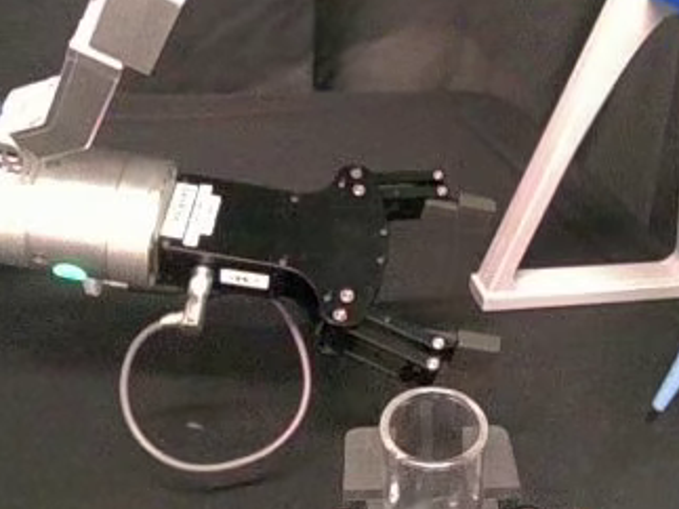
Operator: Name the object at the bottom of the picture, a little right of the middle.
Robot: A clear, open-topped cylindrical container
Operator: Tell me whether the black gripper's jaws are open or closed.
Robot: The gripper's jaws are open.
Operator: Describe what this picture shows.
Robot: A silver robot arm with a black two-fingered gripper extends over a dark cloth, near a clear cylindrical container and a whitish angled frame.
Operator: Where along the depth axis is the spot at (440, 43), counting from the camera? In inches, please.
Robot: 31.9 inches
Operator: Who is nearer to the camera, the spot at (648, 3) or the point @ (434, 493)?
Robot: the point @ (434, 493)
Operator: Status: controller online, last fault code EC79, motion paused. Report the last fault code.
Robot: EC79
